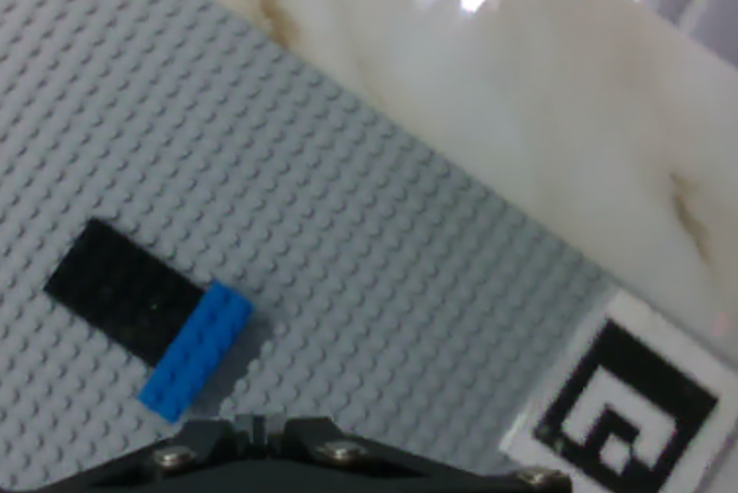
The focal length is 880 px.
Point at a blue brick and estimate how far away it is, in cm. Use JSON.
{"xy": [197, 350], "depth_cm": 30.5}
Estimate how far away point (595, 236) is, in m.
0.323
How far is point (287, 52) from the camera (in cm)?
31.9
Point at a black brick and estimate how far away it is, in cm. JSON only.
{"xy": [118, 291], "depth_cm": 30.9}
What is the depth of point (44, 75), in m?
0.314
